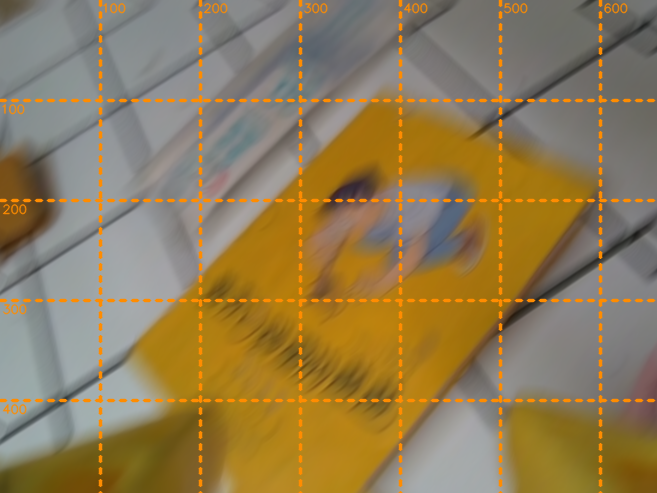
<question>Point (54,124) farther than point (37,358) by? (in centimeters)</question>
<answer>9.7 cm</answer>
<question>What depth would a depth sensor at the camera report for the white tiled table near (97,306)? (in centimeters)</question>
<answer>29.7 cm</answer>
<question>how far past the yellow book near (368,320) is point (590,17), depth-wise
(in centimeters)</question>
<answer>6.0 cm</answer>
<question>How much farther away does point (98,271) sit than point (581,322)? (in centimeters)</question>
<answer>9.5 cm</answer>
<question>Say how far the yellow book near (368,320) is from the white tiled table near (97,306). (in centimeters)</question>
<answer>17.6 cm</answer>
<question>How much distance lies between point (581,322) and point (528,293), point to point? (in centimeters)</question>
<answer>2.7 cm</answer>
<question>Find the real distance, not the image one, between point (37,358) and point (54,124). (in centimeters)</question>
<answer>19.7 cm</answer>
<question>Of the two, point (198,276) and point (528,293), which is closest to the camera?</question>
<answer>point (528,293)</answer>
